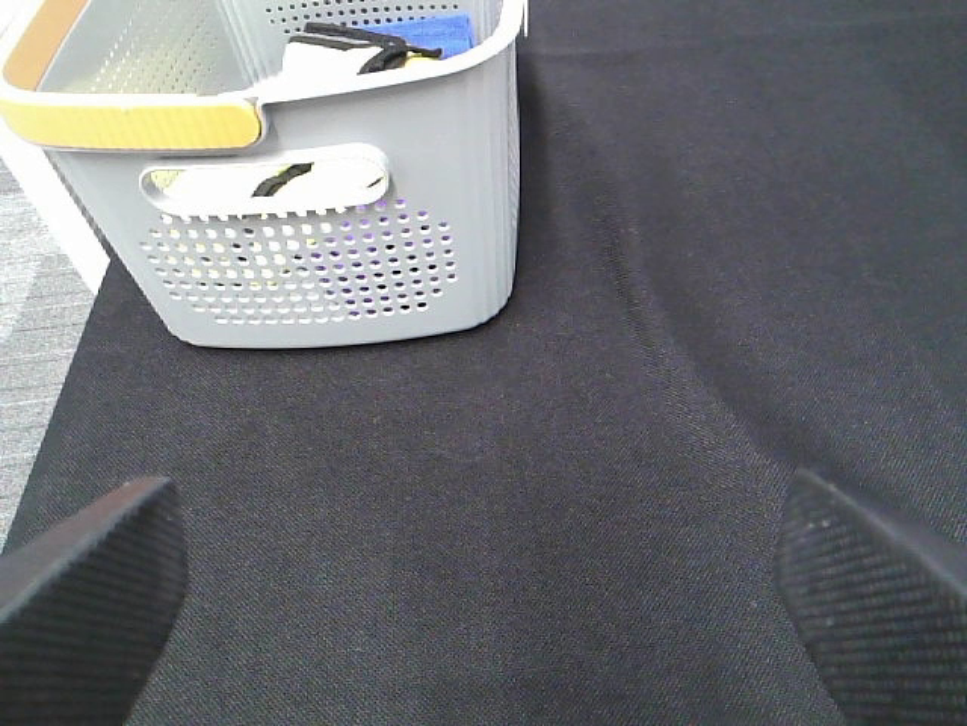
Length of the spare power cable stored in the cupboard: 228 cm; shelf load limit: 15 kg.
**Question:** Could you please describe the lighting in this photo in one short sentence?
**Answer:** The scene is brightly lit, with some pale areas near the upper left looking washed out.

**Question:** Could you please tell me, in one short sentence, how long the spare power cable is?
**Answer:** The spare power cable is 228 cm long.

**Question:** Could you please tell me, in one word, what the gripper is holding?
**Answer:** Nothing

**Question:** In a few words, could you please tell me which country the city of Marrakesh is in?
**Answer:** It's in Morocco.

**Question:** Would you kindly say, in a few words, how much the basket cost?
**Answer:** The photo can't tell me that.

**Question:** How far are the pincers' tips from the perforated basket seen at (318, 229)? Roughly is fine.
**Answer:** 10 inches.

